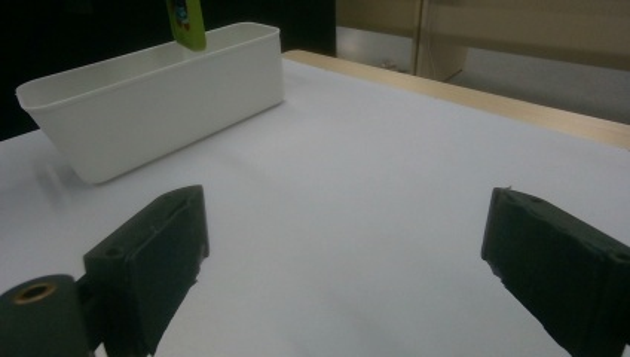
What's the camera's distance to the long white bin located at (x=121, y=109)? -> Close to 31.4 cm.
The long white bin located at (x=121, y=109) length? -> I make the long white bin located at (x=121, y=109) about 25.6 cm.
